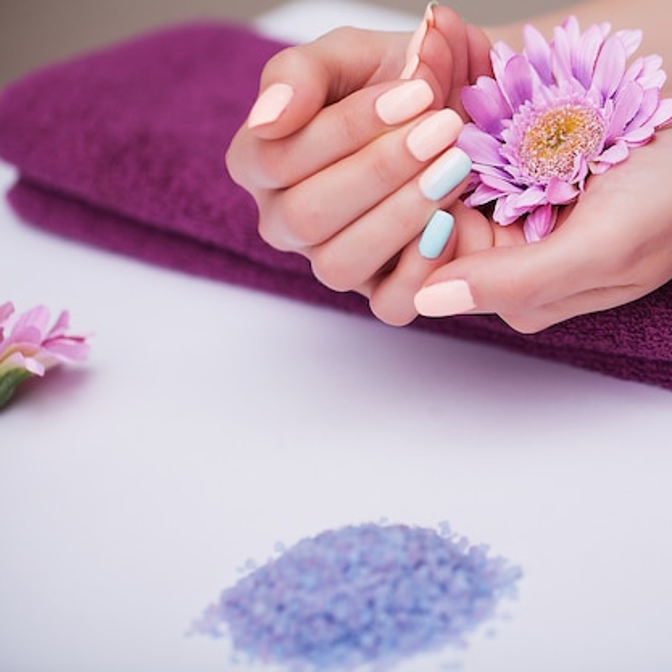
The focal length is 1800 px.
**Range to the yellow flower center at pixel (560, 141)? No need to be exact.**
The yellow flower center at pixel (560, 141) is at a depth of 447 mm.

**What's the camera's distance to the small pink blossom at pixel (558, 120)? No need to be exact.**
In this image, the depth of the small pink blossom at pixel (558, 120) is roughly 449 mm.

